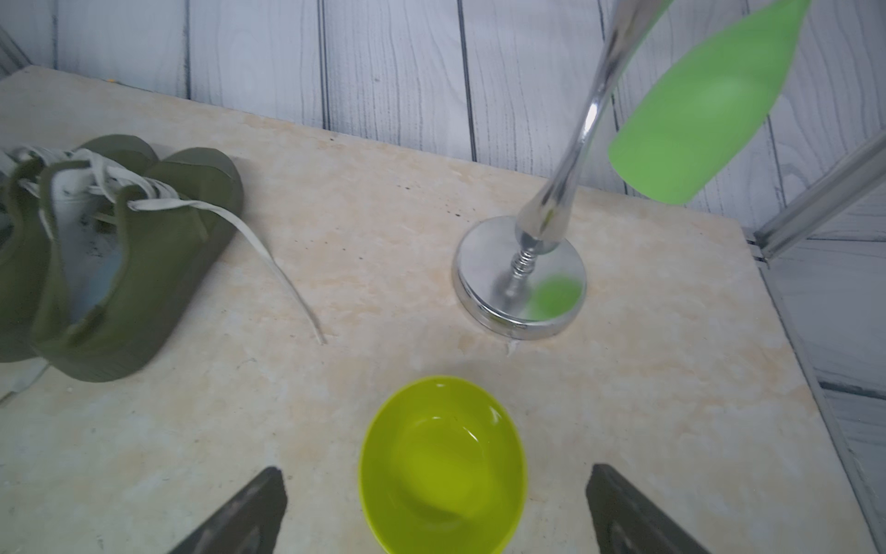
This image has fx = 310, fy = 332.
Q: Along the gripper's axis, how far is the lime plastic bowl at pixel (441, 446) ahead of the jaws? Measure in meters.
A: ~0.11 m.
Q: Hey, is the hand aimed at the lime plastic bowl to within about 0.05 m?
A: No.
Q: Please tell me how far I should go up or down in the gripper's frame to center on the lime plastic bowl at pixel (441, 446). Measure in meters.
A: Down 0.12 m.
